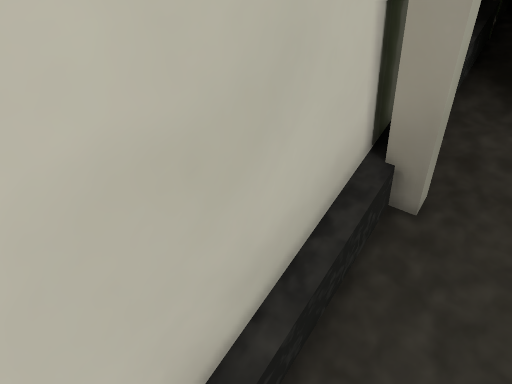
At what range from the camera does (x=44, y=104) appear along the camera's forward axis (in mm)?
225

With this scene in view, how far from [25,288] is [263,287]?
1.269 ft

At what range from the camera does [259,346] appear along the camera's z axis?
57.6 centimetres

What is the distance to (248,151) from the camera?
0.42m

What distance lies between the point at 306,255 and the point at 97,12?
0.51 m

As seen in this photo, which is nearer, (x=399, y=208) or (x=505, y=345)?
(x=505, y=345)

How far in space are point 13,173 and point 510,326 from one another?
0.75 m

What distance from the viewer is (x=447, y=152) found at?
93.6 centimetres

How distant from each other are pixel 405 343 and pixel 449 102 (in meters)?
0.40

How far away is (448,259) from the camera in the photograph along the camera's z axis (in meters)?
0.76

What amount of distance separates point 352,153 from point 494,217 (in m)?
0.34

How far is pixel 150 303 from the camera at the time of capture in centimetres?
37.8

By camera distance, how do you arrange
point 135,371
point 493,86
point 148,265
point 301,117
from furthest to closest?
point 493,86 > point 301,117 > point 135,371 > point 148,265

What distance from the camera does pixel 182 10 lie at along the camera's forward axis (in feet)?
0.93

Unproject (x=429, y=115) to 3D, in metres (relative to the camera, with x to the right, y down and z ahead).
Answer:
(0.283, -0.125, 0.651)

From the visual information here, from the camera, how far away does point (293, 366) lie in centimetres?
66.7

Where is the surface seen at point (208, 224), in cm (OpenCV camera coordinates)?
(-4.9, 3.3, 41.1)

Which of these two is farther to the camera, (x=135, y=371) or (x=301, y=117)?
(x=301, y=117)

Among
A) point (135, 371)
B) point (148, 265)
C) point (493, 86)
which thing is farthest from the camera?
point (493, 86)

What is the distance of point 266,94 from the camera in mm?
412

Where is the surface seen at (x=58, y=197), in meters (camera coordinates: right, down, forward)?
(-0.126, 0.004, 0.254)

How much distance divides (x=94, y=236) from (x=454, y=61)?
533 millimetres

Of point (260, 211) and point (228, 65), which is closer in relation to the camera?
point (228, 65)
